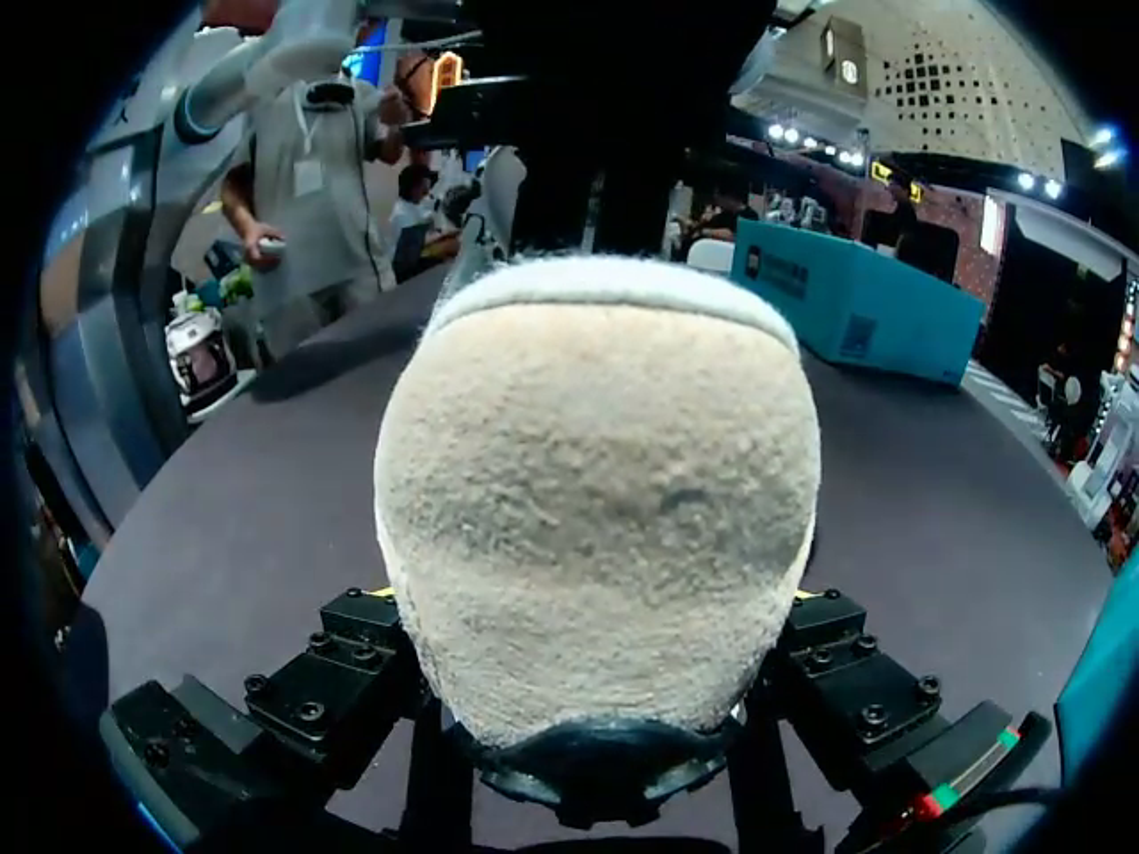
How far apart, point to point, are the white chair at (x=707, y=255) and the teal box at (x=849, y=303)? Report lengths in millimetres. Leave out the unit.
1301
